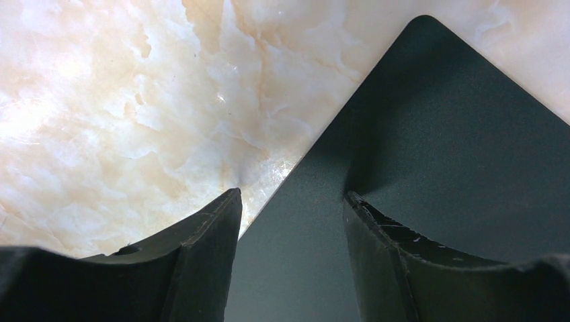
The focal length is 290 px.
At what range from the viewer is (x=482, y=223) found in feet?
0.509

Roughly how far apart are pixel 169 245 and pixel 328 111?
0.277 feet

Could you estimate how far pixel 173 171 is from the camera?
15.4 cm

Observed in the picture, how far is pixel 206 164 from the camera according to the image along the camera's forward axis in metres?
0.150

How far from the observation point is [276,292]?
20.3 cm

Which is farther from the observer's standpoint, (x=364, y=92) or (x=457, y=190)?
(x=457, y=190)

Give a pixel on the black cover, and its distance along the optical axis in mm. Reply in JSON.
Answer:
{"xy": [437, 134], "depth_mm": 130}

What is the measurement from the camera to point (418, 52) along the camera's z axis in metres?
0.113

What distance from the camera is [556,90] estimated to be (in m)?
0.116

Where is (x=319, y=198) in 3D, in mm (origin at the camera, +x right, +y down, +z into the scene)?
(16, 20, 156)

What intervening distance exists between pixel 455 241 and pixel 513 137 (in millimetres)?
67

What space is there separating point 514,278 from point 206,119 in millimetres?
125

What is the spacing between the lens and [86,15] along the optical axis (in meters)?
0.116

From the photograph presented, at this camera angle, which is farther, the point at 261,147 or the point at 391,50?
the point at 261,147

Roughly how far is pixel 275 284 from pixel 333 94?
138 mm

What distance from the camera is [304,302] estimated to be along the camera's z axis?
20.6 cm

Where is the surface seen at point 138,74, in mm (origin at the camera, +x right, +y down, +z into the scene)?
(-67, -39, 128)
